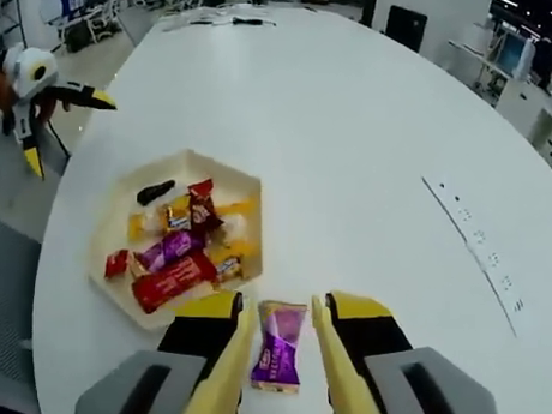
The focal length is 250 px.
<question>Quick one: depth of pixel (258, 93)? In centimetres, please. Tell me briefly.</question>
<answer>In camera coordinates, pixel (258, 93) has a depth of 48.3 centimetres.</answer>
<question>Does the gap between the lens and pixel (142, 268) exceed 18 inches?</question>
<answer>No.</answer>
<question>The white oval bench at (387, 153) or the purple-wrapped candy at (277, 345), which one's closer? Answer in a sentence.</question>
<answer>In the comparison between the purple-wrapped candy at (277, 345) and the white oval bench at (387, 153), the closer to the camera is the purple-wrapped candy.</answer>
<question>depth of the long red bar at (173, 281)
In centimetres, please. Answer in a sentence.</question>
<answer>Relative to the camera, the long red bar at (173, 281) sits at a depth of 22.0 centimetres.</answer>
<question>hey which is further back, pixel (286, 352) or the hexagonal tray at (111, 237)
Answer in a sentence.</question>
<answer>Of pixel (286, 352) and the hexagonal tray at (111, 237), the one with the larger depth is the hexagonal tray at (111, 237).</answer>
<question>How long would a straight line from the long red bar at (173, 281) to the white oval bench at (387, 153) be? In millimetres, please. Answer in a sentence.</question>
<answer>The direct distance between the long red bar at (173, 281) and the white oval bench at (387, 153) works out to 362 millimetres.</answer>
